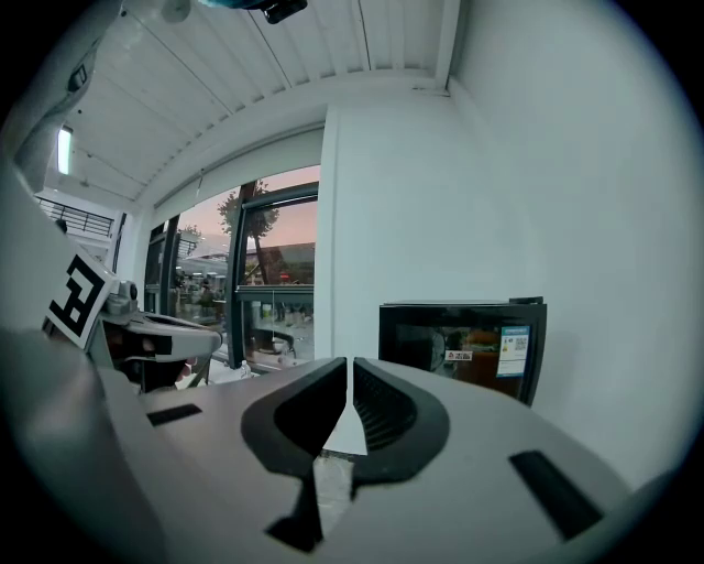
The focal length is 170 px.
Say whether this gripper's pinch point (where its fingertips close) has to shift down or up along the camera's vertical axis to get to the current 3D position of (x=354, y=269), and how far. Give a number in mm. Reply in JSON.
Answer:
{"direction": "up", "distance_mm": 105}

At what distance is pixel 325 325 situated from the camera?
81.2 centimetres

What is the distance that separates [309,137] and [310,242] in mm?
975

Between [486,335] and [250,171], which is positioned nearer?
[486,335]

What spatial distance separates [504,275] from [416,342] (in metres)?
0.665

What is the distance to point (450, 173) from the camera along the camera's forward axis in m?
0.726

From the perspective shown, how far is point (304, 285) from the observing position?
3.721 ft

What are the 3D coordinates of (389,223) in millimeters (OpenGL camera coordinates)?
(184, 281, -787)

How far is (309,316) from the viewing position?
3.833 ft

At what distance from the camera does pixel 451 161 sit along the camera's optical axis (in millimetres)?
728

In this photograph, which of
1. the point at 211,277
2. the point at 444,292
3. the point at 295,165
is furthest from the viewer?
the point at 211,277

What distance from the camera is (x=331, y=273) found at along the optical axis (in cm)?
83.0

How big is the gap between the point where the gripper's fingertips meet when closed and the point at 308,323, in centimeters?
114.4

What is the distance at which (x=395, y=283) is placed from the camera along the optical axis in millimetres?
756

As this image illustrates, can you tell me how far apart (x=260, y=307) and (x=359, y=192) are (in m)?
1.169

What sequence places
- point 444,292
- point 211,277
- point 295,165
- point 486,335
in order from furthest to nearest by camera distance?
point 211,277 > point 295,165 > point 444,292 > point 486,335

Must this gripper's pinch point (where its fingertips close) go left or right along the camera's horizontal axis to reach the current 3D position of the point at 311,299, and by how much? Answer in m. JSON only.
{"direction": "left", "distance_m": 0.270}

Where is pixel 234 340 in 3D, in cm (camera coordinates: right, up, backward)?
(-101.7, -52.8, -120.9)

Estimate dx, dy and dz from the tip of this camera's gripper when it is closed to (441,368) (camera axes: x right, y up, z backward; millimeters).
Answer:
(199, -139, -203)

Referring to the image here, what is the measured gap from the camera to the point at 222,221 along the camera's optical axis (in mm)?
1411

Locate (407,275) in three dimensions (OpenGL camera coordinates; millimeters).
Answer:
(253, 18, -746)

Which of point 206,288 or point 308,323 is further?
point 206,288

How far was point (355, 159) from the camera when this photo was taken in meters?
0.865

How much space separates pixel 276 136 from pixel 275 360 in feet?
6.768

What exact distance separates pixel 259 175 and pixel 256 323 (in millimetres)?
1315

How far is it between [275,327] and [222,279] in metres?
0.746

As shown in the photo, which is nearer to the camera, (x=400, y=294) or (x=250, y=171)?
(x=400, y=294)
